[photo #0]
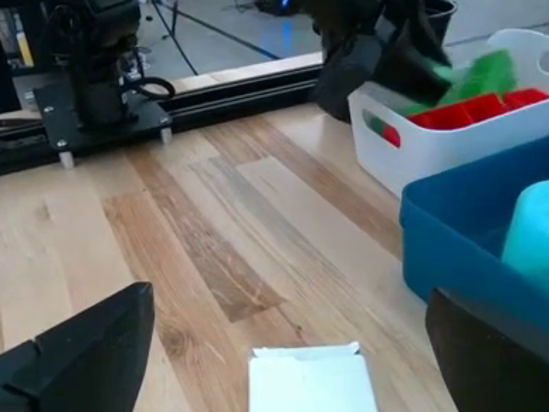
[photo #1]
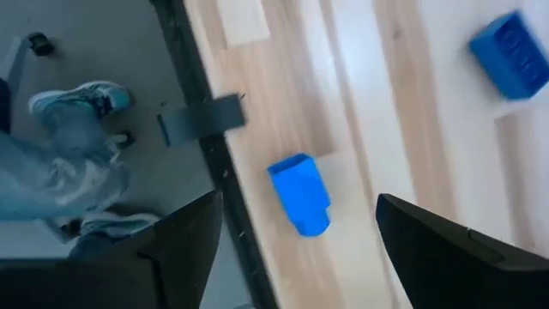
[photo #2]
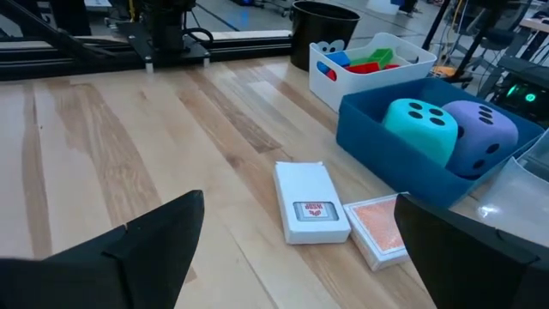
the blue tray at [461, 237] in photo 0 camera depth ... 25cm
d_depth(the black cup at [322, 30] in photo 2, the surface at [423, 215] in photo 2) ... 46cm
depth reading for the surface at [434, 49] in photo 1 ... 23cm
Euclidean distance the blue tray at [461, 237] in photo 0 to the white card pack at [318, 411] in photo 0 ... 12cm
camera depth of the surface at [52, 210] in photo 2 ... 25cm
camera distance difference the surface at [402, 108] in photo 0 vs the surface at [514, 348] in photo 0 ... 39cm
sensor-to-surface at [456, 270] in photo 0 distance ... 26cm
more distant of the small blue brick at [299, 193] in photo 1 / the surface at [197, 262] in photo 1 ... the small blue brick at [299, 193] in photo 1
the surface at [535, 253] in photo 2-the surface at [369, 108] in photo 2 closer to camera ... the surface at [535, 253] in photo 2
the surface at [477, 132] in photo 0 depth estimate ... 33cm
